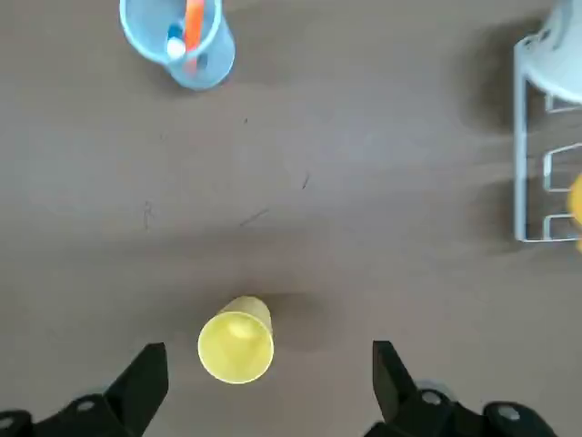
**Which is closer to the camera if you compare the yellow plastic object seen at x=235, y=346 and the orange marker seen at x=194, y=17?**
the orange marker

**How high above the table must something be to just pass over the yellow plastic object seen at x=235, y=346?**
0.080 m

